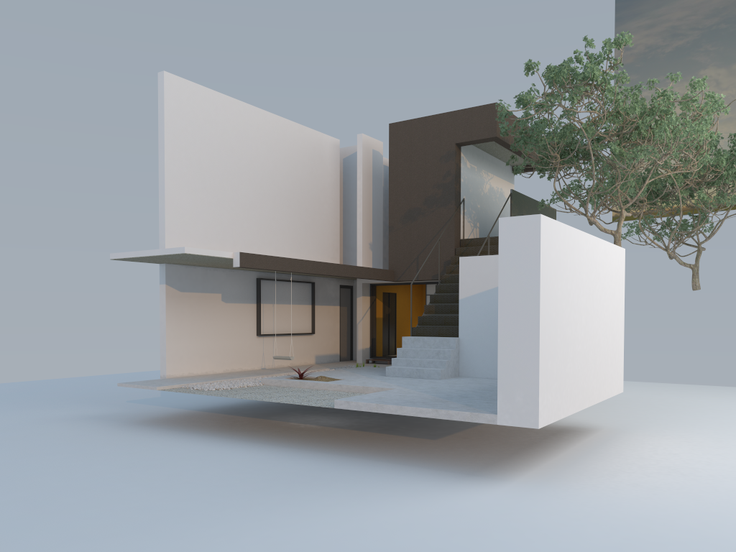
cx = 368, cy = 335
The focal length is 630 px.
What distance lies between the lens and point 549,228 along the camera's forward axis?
7.18 meters

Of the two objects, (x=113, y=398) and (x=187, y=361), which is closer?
(x=187, y=361)

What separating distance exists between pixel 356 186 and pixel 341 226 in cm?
115

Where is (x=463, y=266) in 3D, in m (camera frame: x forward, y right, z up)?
(11.85, 1.78, 1.30)

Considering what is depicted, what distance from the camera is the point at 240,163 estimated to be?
1361 cm

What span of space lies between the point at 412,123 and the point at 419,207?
1.97m

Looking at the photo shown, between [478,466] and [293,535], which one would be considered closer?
[293,535]

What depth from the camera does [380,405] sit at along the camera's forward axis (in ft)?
26.7

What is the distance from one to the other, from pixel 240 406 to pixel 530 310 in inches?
310

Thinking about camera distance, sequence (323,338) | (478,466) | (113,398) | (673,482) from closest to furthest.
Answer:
(673,482), (478,466), (113,398), (323,338)

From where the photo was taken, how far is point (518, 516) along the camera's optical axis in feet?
19.6

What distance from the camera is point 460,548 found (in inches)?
203

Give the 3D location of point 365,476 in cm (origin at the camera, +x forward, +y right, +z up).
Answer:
(746, -3, -165)

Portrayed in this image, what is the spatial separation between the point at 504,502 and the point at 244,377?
708 centimetres

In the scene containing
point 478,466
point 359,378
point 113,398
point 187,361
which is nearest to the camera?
point 478,466

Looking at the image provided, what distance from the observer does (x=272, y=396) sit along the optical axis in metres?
9.82

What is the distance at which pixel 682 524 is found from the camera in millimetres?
5744

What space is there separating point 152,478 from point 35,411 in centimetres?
657

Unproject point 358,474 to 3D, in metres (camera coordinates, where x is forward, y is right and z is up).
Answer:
(7.53, -0.12, -1.65)

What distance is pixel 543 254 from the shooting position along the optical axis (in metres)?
7.03

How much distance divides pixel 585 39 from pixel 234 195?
24.2ft

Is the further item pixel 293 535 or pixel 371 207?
pixel 371 207

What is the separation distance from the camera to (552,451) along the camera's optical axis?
8891mm
